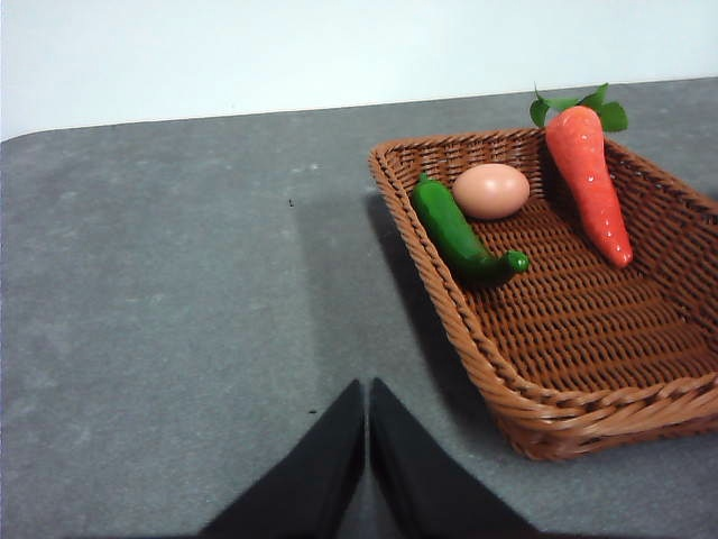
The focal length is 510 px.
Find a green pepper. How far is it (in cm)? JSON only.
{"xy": [459, 233], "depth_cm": 34.1}
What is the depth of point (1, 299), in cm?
35.7
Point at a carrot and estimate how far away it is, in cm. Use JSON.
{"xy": [589, 181], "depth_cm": 37.0}
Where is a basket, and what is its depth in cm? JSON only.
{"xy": [449, 326], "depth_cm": 22.8}
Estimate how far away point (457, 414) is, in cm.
26.4
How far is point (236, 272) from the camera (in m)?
0.378
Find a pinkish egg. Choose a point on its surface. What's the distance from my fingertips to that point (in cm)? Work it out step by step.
Where the fingertips would meet: at (371, 392), depth ≈ 12.3 cm
Pinkish egg: at (493, 189), depth ≈ 38.5 cm
Ahead = object depth − fingertip depth = 38.5 − 12.3 = 26.2 cm
Right of the fingertips ≈ 9.4 cm
Down from the fingertips ≈ -9.1 cm
Straight-line distance = √(ahead² + right² + down²) = √(26.2² + 9.4² + (-9.1)²) = 29.3 cm
